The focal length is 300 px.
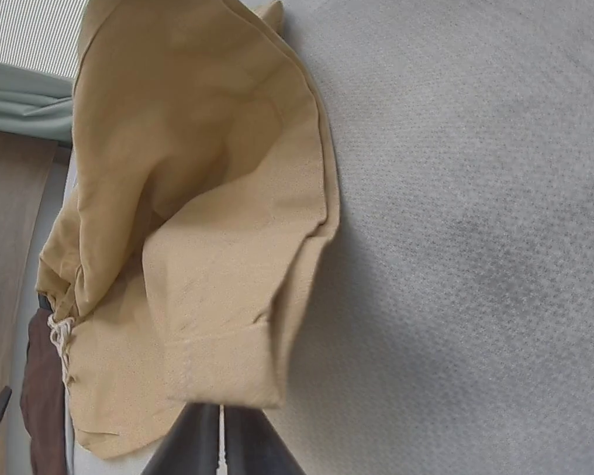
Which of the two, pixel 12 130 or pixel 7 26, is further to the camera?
pixel 12 130

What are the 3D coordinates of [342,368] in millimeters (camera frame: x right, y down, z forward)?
(15, 41, 94)

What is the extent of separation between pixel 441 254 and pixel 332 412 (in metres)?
0.058

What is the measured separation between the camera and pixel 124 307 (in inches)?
8.70

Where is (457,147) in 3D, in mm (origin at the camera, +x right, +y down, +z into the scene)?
(46, -24, 81)

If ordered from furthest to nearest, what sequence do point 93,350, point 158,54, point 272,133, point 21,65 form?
1. point 21,65
2. point 93,350
3. point 272,133
4. point 158,54

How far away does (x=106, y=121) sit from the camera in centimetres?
10.4

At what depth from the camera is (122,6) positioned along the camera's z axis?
8.0cm

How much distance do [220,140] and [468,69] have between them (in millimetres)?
110

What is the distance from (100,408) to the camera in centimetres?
20.6

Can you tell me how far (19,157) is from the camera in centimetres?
88.8

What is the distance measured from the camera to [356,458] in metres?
0.082

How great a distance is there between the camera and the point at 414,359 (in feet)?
0.261

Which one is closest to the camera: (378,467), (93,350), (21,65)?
(378,467)

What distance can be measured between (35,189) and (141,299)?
3.817 ft

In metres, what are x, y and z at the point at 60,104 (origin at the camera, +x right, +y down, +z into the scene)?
(-0.892, -0.530, 0.879)

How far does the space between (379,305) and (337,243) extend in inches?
1.01

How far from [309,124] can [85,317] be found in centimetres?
33.8

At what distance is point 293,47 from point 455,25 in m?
0.080

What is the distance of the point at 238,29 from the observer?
0.366ft

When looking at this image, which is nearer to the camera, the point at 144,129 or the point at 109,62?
the point at 109,62

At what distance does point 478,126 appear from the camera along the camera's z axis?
0.254 feet

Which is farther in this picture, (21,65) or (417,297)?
(21,65)
